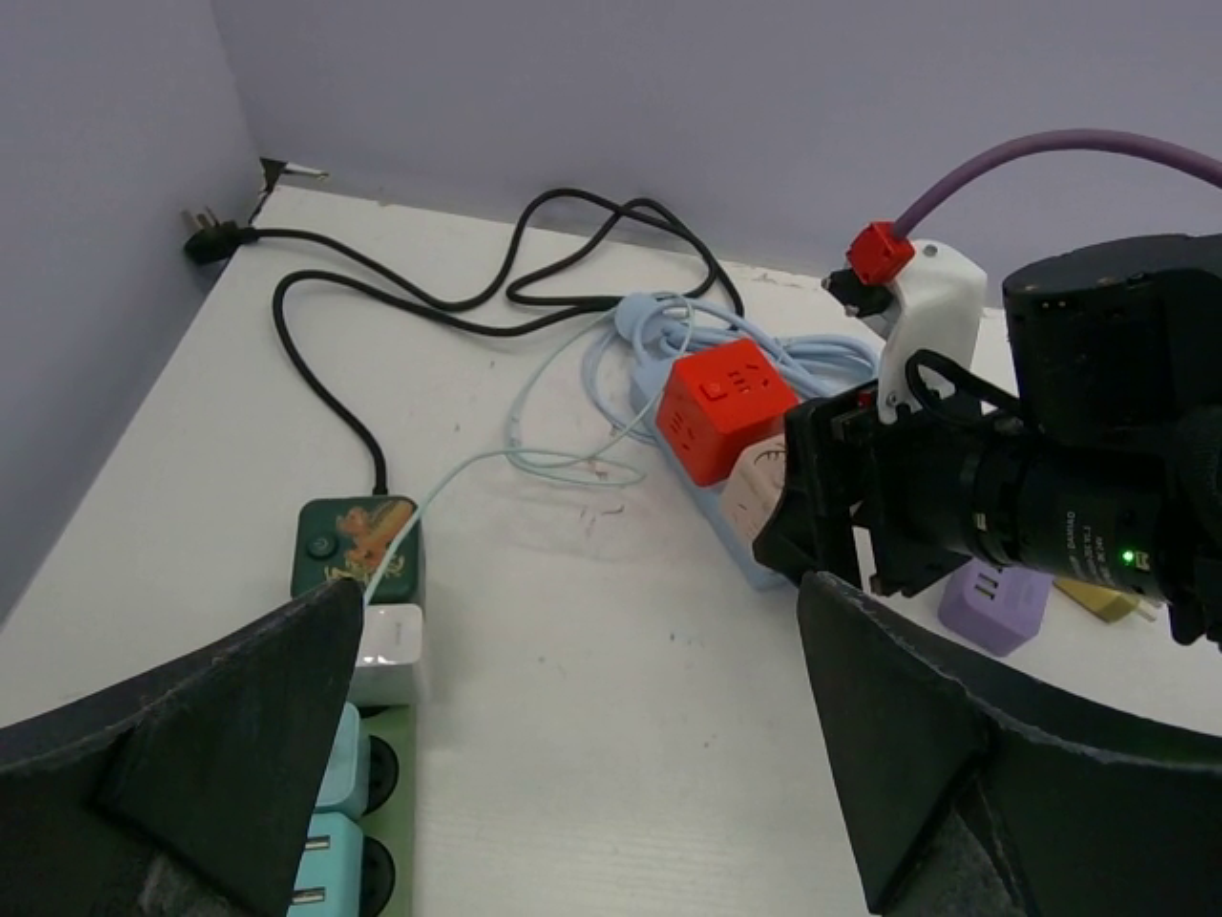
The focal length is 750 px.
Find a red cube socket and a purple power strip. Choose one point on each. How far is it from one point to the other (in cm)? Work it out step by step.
Red cube socket: pixel (728, 400), depth ≈ 43.4 cm
Purple power strip: pixel (990, 606), depth ≈ 44.2 cm
Difference across the image ≈ 20.0 cm
Depth difference = 44.2 - 43.4 = 0.8 cm
Distance = √(difference across the image² + depth difference²) = √(20.0² + 0.8²) = 20.0 cm
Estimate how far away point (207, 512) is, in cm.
44.2
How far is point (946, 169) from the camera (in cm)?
58.8
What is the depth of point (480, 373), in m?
0.53
